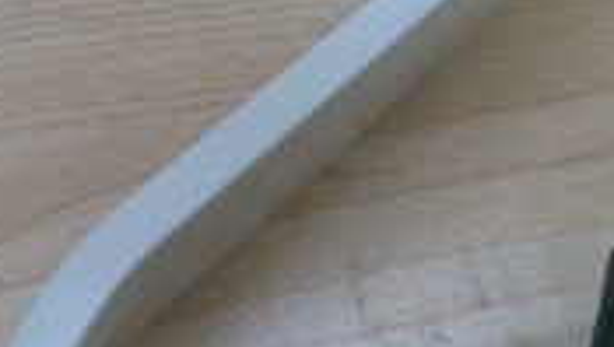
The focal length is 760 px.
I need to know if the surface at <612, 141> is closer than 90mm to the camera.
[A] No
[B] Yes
A

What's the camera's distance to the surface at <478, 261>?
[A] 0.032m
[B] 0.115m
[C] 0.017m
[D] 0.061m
B

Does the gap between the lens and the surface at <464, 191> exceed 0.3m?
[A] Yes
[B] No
B

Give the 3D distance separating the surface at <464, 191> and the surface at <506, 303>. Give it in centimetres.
1.8cm

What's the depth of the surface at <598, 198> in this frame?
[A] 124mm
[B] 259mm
A

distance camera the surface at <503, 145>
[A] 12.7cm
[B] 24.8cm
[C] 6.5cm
A

